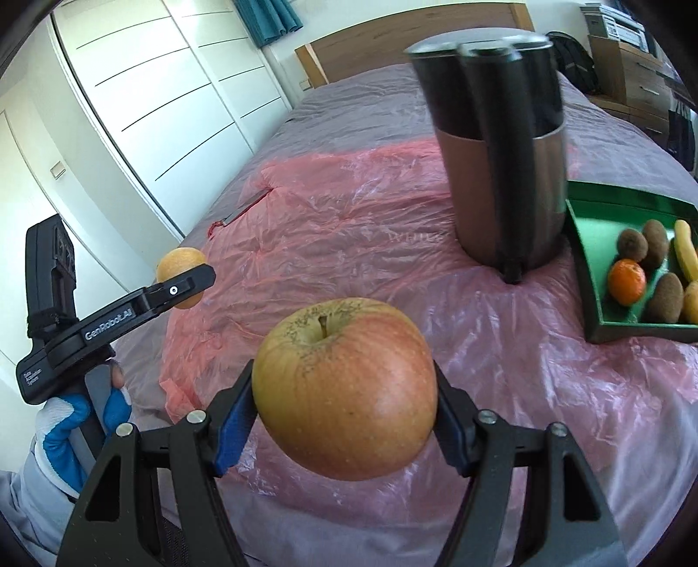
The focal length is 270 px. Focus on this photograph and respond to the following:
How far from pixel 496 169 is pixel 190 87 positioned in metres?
1.48

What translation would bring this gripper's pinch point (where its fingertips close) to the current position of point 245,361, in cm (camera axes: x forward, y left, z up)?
(16.5, 11.2, -4.6)

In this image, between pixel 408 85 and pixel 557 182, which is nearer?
pixel 557 182

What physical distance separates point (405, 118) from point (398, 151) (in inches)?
11.51

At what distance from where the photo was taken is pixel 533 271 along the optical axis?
22.8 centimetres

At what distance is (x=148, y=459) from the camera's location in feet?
0.19

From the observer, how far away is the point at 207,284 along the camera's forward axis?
0.18m

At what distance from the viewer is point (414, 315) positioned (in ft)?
0.81

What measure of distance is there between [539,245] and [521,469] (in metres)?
0.21

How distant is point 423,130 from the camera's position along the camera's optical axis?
1.758ft

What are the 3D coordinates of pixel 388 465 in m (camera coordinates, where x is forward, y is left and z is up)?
(0.076, -0.016, -0.059)

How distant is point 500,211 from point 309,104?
144.9 centimetres

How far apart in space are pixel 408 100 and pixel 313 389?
3.423 feet

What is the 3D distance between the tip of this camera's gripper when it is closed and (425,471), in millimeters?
112

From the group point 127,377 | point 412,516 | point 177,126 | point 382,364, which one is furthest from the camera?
point 177,126

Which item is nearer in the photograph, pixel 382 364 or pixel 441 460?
pixel 382 364

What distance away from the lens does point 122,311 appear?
0.377ft

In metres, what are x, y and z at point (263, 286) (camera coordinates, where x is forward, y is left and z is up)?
(0.373, 0.109, 0.007)

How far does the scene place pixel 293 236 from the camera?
0.42 m

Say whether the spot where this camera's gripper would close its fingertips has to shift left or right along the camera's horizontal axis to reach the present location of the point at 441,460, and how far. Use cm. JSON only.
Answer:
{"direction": "right", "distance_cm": 7.1}

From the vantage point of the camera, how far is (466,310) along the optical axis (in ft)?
0.73

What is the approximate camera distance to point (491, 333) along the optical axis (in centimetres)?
20.3

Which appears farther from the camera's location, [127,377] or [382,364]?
[127,377]

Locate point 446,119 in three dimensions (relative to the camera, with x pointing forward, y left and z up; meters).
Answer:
(0.173, -0.086, 0.139)

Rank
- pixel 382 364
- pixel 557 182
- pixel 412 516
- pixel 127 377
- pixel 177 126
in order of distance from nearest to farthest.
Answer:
pixel 382 364 → pixel 412 516 → pixel 557 182 → pixel 127 377 → pixel 177 126

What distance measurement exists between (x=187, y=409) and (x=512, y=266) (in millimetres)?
408

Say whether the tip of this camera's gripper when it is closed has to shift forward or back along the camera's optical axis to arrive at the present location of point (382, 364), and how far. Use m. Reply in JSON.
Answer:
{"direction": "back", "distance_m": 0.050}
